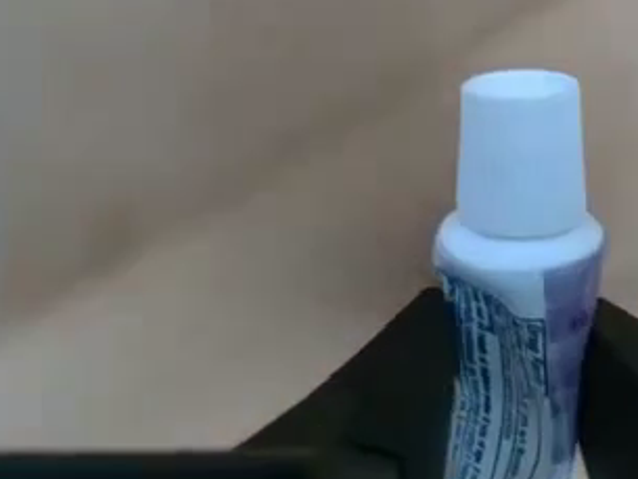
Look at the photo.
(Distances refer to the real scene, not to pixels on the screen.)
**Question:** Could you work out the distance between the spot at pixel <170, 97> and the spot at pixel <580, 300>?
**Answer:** It's about 6.3 centimeters.

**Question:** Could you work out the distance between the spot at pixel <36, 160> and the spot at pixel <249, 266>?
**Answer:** It's about 3.3 centimeters.

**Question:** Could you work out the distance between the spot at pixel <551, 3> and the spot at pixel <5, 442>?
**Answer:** It's about 11.1 centimeters.

